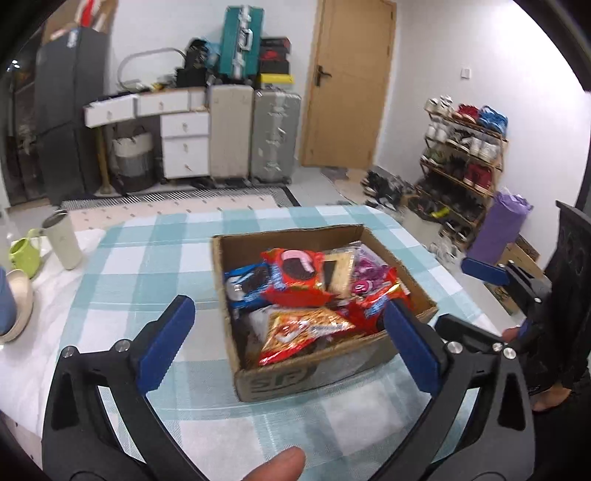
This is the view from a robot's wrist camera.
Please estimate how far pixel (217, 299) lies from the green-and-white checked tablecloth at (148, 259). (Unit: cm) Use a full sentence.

From pixel (217, 299) to the green-and-white checked tablecloth at (148, 259) it is 19.2 centimeters.

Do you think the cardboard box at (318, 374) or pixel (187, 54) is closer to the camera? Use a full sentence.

In the depth comparison of the cardboard box at (318, 374) and pixel (187, 54), the closer one is the cardboard box at (318, 374).

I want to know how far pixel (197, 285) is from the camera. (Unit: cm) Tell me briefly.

Pixel (197, 285) has a depth from the camera of 38.6 centimeters.

